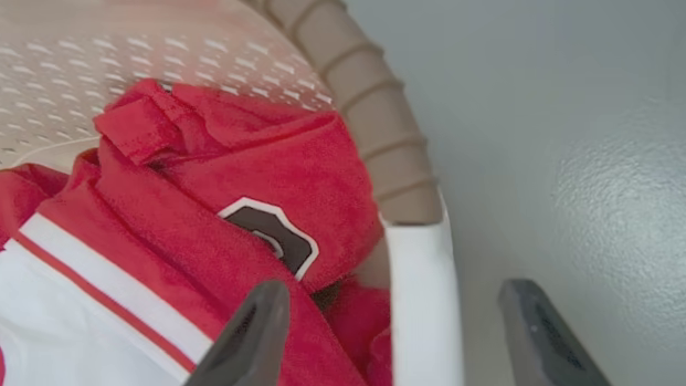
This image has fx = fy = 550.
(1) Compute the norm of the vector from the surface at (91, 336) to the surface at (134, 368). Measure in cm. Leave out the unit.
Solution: 1.8
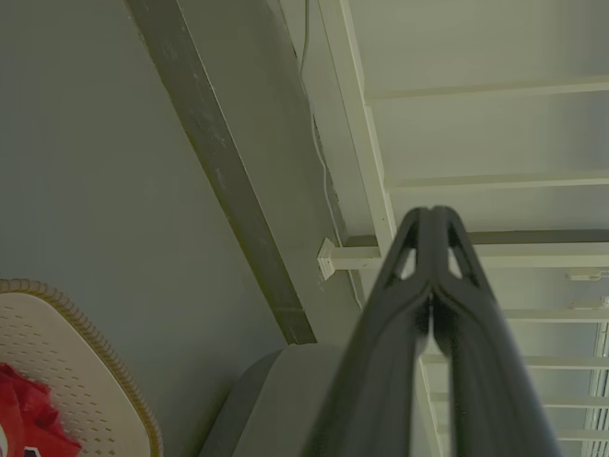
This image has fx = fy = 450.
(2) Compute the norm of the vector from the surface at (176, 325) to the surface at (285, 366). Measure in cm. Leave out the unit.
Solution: 17.9
